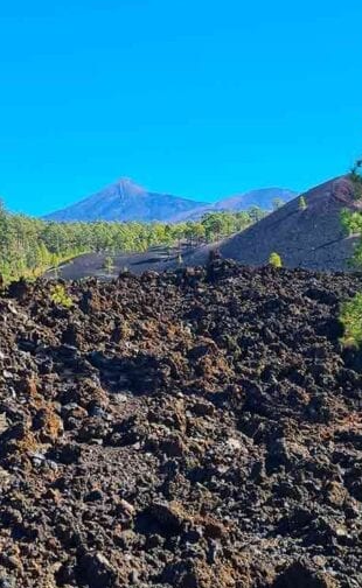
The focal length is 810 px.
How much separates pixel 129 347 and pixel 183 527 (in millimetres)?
8969

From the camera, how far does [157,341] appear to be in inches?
807

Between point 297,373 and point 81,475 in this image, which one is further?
point 297,373

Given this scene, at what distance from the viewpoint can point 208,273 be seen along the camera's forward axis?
2767cm

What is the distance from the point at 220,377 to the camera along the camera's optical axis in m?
18.6

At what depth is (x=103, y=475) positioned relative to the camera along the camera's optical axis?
1270 centimetres

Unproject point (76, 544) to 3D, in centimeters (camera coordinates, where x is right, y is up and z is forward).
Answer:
(-134, -321, 1035)

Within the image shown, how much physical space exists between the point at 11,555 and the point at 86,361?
8528 millimetres

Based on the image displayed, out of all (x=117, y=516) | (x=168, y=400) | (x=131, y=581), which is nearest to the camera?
(x=131, y=581)

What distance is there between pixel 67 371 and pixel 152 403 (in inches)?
88.5

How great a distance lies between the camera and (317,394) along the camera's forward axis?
18198 mm

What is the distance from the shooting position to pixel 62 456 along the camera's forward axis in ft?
43.5

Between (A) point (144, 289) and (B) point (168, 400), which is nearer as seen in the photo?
(B) point (168, 400)

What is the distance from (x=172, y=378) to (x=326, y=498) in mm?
6437

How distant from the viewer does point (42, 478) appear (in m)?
12.2

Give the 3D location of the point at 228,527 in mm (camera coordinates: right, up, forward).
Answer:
(636, -3202, 11198)

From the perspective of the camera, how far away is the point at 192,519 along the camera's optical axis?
11.0 metres

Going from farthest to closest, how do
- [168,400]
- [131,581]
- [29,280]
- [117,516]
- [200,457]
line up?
[29,280]
[168,400]
[200,457]
[117,516]
[131,581]

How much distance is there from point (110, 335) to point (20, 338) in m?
2.62

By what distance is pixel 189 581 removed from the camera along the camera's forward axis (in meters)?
9.20

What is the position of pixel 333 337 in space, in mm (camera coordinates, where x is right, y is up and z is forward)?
(4106, -1190, 22297)

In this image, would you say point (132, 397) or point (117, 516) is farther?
point (132, 397)

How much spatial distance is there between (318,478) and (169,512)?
3.22m
